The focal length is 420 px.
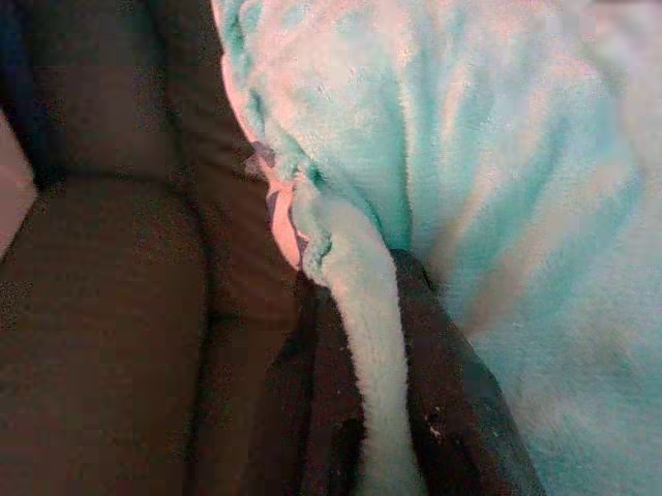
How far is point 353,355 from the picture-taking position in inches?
2.47

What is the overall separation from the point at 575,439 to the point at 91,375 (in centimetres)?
34.5

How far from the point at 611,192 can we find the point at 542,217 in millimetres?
16

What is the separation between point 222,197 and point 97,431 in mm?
255

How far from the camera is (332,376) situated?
6.1cm

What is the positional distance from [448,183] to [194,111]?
41.1cm

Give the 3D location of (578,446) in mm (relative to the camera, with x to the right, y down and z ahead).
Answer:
(41, 33, 71)

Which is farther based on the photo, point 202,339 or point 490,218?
point 202,339

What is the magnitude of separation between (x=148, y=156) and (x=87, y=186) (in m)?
0.074

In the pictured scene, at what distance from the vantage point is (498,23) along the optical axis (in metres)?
0.101

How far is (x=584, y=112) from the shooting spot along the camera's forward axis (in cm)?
9.8

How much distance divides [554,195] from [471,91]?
0.101ft

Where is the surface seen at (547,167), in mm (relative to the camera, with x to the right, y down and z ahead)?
(48, -18, 94)

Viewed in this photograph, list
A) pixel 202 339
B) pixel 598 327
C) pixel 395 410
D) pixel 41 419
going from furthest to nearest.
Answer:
1. pixel 202 339
2. pixel 41 419
3. pixel 598 327
4. pixel 395 410

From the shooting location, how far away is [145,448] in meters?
0.327

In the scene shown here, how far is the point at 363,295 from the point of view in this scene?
0.219 ft

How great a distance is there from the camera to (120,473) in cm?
29.9

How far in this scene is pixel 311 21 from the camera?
0.344 feet

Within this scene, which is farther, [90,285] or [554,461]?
[90,285]

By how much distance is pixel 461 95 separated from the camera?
98 millimetres

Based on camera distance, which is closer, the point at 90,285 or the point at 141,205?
the point at 90,285

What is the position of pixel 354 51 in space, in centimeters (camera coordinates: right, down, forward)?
(0.5, -4.7, 10.0)

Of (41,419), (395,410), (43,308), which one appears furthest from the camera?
(43,308)
